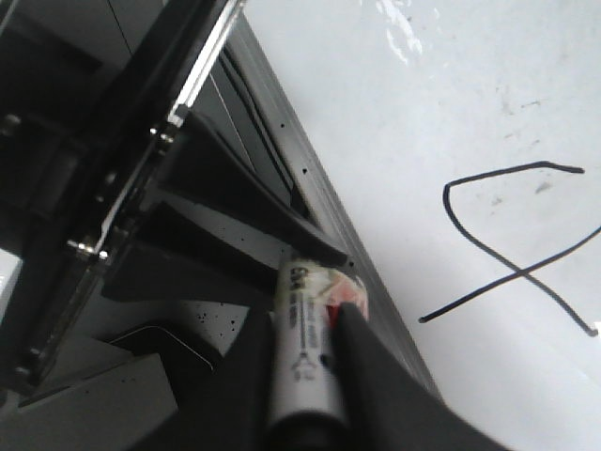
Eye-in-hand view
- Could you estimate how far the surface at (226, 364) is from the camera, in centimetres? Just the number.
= 8.5
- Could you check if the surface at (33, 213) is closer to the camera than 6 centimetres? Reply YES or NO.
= NO.
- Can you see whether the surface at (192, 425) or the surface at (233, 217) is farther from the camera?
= surface at (233, 217)
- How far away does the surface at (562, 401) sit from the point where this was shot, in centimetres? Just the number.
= 20.3
